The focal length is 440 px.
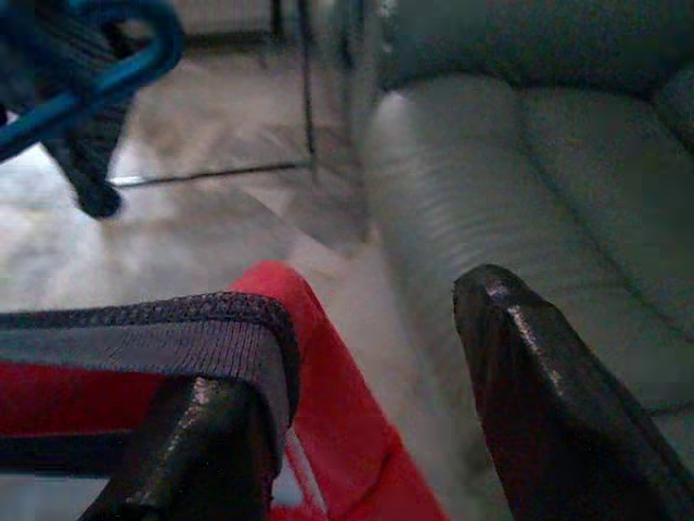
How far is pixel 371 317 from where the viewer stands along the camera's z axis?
0.85m

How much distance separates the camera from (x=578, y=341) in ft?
0.22

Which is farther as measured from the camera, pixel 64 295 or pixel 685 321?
pixel 64 295

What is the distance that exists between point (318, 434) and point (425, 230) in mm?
426

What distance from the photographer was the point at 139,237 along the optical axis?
947 millimetres

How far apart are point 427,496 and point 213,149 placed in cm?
112.2

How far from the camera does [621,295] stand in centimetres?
43.9

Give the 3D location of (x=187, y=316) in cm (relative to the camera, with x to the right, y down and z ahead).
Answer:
(-2.8, 1.0, 7.7)

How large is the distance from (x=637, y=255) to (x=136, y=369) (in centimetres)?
56.4

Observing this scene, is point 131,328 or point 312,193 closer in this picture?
point 131,328

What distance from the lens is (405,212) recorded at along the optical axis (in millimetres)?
573

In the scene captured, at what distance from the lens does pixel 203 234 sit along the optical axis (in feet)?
3.14

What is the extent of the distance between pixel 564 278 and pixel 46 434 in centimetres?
45.7

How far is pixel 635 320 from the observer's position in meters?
0.42

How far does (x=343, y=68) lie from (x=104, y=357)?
3.432 ft

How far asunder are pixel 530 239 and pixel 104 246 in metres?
0.84

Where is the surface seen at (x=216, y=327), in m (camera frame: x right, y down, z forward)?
(-0.022, 0.012, 0.074)

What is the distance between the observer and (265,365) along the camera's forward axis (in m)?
0.07

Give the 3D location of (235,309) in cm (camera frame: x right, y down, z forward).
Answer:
(-1.9, 0.9, 7.8)

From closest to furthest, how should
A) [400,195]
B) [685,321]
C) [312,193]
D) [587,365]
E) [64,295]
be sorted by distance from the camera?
[587,365] → [685,321] → [400,195] → [64,295] → [312,193]

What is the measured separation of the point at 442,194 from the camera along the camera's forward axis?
1.761 feet

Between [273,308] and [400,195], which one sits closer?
[273,308]

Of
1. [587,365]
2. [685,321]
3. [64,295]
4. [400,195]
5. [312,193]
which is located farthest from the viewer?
[312,193]
